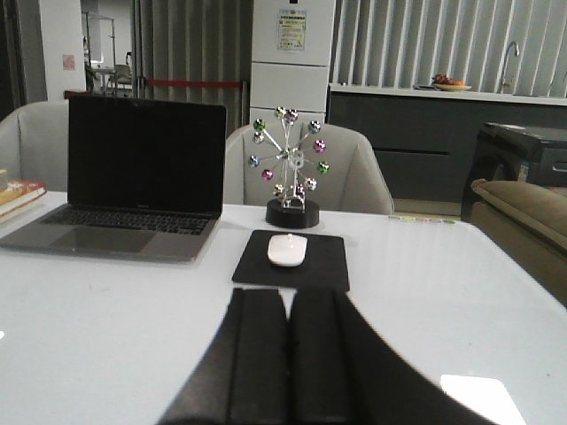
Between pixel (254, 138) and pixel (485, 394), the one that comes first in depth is pixel (485, 394).
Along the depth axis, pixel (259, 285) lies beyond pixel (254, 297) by 48 cm.
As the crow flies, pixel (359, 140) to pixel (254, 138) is 31 cm.
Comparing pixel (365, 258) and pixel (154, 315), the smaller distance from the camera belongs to pixel (154, 315).
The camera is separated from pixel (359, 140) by 103 cm.
